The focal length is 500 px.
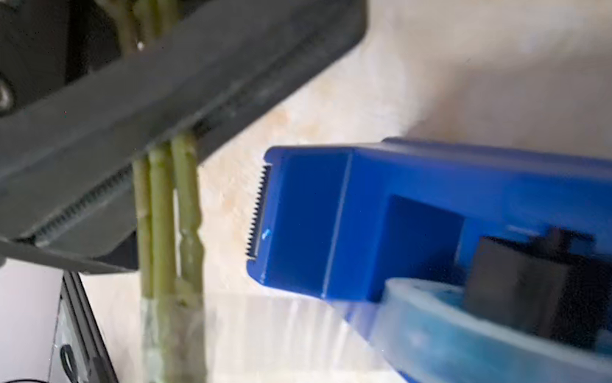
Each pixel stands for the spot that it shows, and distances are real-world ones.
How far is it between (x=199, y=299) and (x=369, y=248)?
0.285 feet

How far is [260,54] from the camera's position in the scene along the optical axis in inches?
3.09

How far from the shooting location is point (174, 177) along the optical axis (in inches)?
3.39

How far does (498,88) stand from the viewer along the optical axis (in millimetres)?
193

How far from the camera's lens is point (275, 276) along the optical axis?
166 millimetres

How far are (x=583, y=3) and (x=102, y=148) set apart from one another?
6.05 inches

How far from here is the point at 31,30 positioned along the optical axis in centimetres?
8.9

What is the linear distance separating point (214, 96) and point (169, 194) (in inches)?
0.68

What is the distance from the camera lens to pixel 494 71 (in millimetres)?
195

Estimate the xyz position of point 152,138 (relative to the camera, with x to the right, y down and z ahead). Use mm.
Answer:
(-27, -9, 83)

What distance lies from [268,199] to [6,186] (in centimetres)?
10.2

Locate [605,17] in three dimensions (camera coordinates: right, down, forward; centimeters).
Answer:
(8.0, -4.4, 17.1)

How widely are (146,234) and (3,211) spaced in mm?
29

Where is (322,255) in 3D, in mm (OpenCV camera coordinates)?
(4, 20, 168)

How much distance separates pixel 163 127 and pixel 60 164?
1.9 centimetres

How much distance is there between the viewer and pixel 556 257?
0.106 meters

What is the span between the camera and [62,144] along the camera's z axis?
0.076m

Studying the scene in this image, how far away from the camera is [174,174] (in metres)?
0.086
